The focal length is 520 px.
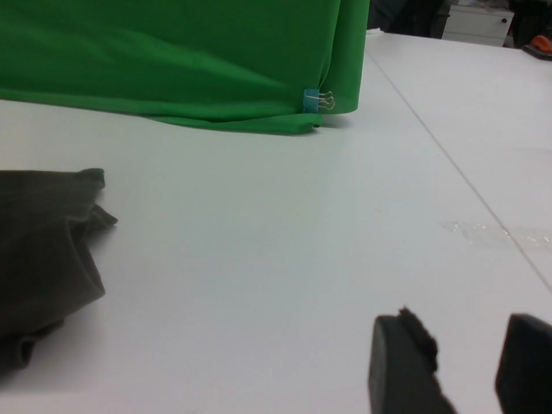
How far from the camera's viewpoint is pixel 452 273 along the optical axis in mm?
452

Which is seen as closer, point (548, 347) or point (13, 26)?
point (548, 347)

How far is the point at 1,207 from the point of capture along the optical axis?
41.8 cm

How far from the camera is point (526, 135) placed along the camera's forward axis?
784mm

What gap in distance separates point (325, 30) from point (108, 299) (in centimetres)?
42.3

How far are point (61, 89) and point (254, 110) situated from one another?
0.24m

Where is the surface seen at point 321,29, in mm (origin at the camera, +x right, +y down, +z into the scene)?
(54, -213, 630)

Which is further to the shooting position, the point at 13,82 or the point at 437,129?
the point at 437,129

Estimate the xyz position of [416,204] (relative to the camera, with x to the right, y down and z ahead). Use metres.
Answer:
(0.148, -0.003, 0.555)

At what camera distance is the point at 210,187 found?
1.731 feet

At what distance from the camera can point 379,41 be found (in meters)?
1.22

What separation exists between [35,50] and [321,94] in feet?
1.17

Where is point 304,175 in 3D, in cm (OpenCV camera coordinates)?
(3.1, -3.5, 57.8)

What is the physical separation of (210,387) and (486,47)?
1249 millimetres

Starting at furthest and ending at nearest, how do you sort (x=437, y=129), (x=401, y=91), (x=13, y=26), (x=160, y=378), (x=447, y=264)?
(x=401, y=91), (x=437, y=129), (x=13, y=26), (x=447, y=264), (x=160, y=378)

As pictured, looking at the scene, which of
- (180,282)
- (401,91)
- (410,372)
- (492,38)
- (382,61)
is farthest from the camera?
(492,38)

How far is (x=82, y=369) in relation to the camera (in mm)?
313

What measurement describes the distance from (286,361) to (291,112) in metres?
0.41

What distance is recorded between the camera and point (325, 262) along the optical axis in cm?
44.1

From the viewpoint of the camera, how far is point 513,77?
1.08m

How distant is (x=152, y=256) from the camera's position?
419mm

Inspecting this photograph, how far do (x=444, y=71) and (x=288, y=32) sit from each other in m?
0.54

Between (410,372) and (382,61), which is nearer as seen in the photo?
(410,372)
